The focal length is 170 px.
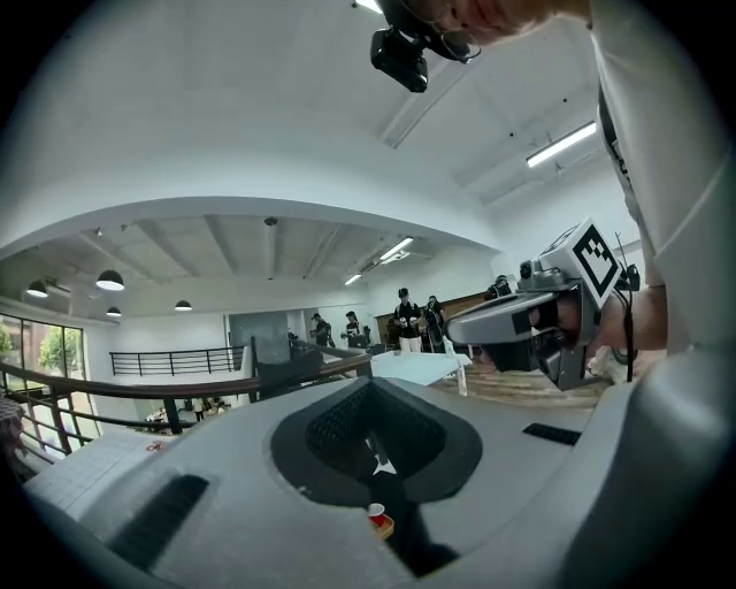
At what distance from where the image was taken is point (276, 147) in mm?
1177

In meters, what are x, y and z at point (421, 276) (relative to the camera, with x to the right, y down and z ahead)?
(1.740, -0.506, 5.529)

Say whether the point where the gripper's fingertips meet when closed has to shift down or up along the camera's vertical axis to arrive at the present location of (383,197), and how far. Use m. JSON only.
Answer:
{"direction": "up", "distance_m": 1.018}

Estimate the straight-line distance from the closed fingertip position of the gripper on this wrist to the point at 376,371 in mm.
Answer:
1759

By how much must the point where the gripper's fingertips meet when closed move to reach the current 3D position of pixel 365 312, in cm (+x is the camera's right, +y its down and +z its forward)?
(-13.4, 85.2, 767.5)

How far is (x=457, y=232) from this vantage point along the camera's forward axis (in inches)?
87.90

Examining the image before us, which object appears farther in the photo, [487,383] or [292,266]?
[292,266]

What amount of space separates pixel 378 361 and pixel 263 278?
5880 mm

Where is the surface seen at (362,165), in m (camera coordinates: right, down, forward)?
(-0.054, -1.358, 1.625)

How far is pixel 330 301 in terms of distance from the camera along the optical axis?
722.9 cm

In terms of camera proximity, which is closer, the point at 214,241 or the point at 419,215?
the point at 419,215

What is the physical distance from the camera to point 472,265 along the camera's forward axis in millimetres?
4105

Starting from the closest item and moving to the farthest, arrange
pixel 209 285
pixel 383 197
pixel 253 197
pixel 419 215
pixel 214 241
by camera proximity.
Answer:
pixel 253 197 < pixel 383 197 < pixel 419 215 < pixel 214 241 < pixel 209 285

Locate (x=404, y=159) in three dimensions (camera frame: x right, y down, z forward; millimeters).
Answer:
(500, -1834, 2044)

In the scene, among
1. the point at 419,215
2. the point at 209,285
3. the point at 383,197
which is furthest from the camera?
the point at 209,285

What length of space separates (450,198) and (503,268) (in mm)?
2141

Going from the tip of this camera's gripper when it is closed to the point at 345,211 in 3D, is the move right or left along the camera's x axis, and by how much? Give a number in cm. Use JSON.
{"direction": "left", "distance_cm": 19.8}

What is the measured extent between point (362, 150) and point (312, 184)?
3.119 feet

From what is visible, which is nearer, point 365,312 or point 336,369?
point 336,369

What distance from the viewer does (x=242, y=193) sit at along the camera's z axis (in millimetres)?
965

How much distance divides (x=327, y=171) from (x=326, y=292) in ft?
20.013

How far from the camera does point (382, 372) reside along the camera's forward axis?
163.0 centimetres

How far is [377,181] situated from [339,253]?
383.8 cm

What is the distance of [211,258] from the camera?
160.14 inches

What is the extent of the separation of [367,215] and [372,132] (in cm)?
147.7

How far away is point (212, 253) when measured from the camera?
3.887 meters

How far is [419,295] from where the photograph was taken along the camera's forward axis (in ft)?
18.545
